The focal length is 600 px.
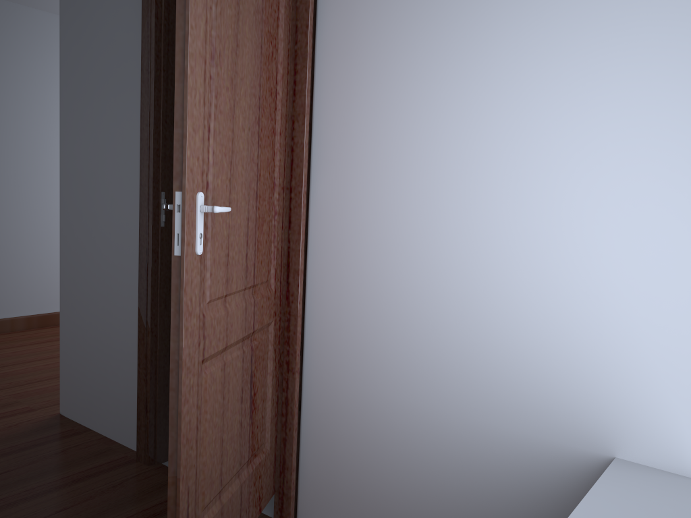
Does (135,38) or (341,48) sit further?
(135,38)

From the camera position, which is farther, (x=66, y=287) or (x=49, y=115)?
(x=49, y=115)

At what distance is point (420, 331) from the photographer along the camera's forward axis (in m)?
1.70

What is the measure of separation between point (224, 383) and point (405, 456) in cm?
59

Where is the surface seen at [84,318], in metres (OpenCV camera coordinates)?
(-1.22, 0.28, 2.79)

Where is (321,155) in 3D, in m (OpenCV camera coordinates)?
(-0.08, -0.33, 1.88)

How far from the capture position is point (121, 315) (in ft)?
8.54

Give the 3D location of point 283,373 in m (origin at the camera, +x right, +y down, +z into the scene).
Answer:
(-0.20, 0.37, 1.96)

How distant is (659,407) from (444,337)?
54 centimetres

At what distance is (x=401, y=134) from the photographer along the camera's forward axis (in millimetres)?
1702

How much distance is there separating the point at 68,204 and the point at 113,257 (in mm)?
435

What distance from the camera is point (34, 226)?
4695mm

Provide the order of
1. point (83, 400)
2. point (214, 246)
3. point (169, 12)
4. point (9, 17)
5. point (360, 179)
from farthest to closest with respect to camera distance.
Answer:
point (9, 17), point (83, 400), point (169, 12), point (360, 179), point (214, 246)

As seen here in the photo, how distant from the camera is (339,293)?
187 cm

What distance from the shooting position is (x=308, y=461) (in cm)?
198

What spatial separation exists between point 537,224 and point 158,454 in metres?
1.83

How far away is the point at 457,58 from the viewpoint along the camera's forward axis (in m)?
1.58

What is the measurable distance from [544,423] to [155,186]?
166 centimetres

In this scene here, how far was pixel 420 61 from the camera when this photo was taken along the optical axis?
1.65m

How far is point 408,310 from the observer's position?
1.72 metres

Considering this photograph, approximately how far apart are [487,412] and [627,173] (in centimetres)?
69

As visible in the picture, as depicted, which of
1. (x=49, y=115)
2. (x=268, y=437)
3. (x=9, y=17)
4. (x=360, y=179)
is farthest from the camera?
(x=49, y=115)
